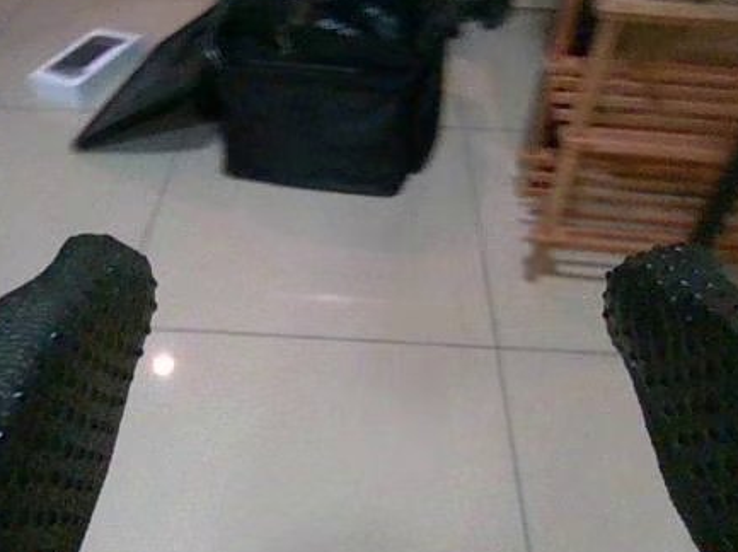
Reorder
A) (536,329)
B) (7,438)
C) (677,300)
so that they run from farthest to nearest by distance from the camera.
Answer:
(536,329)
(677,300)
(7,438)

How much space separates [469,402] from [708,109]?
0.49 m

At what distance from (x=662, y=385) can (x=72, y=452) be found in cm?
7.0

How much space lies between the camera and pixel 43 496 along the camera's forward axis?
0.221ft

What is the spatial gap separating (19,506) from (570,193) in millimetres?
1049

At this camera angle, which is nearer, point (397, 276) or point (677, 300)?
point (677, 300)

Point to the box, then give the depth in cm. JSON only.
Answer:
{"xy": [84, 60], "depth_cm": 128.3}

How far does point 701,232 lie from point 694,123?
18.2cm

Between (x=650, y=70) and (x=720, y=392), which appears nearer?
(x=720, y=392)

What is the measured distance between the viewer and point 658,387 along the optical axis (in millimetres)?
91

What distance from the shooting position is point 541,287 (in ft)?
3.27

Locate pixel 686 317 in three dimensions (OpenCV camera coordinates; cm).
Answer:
(3.7, 0.5, 8.4)

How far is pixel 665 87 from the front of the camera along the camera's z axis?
0.94m

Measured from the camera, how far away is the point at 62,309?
7.4 cm

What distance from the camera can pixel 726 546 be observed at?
0.08 meters

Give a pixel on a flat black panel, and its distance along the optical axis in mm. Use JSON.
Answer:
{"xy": [142, 96], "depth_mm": 1131}

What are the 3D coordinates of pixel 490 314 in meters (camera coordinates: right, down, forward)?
(0.163, 0.050, 0.959)

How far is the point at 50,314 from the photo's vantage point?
0.238ft

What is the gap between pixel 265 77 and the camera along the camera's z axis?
3.200ft
